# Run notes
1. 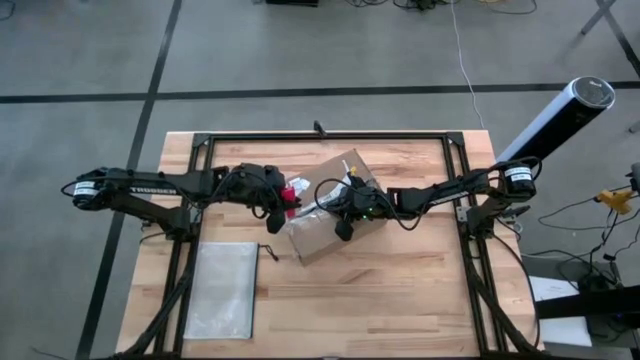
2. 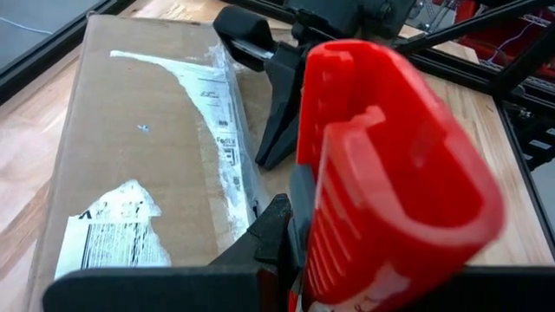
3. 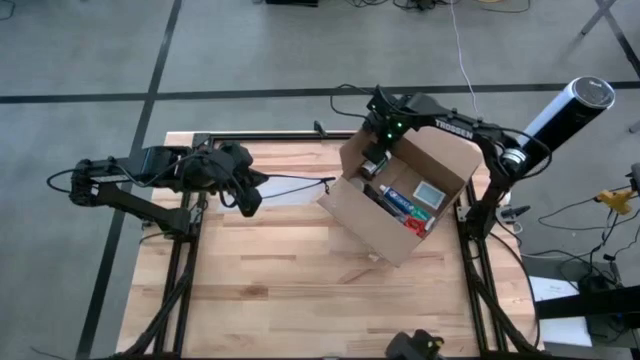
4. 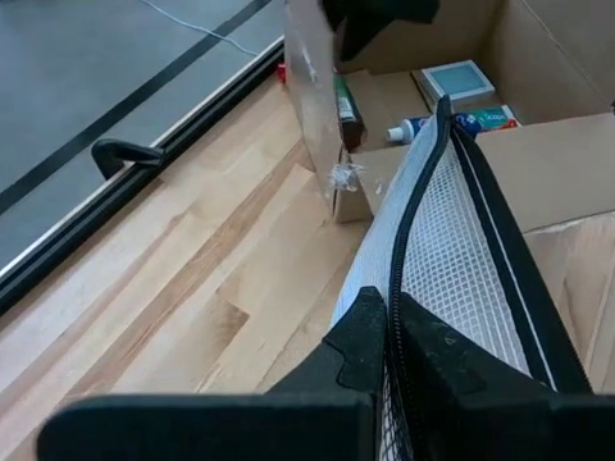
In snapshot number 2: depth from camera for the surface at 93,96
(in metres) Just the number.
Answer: 0.202
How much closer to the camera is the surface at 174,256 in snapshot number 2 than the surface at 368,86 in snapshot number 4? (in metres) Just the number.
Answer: 0.429
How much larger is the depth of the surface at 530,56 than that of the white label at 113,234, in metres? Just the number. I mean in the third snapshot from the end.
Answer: 0.354
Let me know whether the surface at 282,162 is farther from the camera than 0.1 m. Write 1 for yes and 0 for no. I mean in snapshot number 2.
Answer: 1
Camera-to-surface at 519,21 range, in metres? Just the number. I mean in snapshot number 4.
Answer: 0.506
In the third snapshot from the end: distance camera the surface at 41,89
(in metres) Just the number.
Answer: 0.344
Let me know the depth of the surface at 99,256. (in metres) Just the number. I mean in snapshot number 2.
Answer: 0.150
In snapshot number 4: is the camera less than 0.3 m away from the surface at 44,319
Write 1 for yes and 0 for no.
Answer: 0
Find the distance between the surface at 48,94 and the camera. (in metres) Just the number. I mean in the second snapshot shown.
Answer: 0.341
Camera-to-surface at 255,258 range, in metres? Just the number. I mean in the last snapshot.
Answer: 0.465
